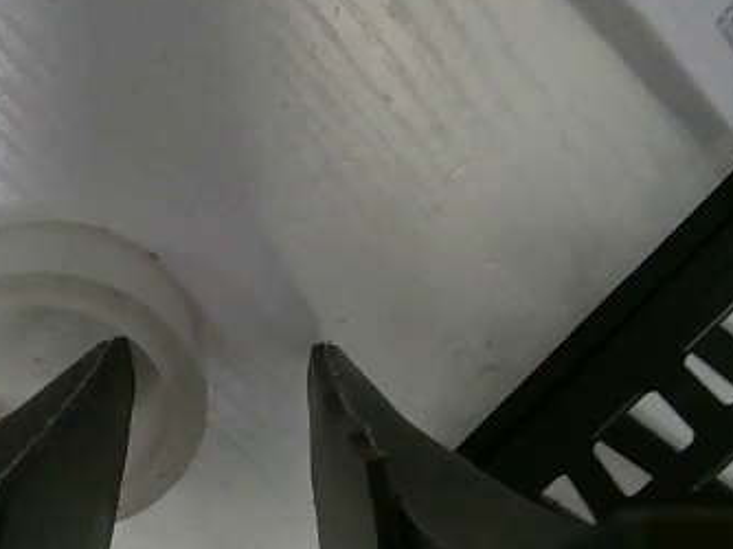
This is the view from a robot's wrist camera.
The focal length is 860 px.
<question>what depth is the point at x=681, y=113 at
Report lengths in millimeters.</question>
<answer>150 millimeters.</answer>
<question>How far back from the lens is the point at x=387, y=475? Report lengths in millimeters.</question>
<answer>Approximately 89 millimeters.</answer>
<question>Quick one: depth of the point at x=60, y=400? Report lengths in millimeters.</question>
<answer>Roughly 107 millimeters.</answer>
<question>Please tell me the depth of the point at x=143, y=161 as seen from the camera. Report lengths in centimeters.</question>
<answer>I'd say 13.2 centimeters.</answer>
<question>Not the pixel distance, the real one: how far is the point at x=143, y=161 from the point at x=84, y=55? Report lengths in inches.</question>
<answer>It comes to 0.7 inches.</answer>
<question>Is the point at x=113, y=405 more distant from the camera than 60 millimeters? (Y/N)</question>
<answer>Y</answer>
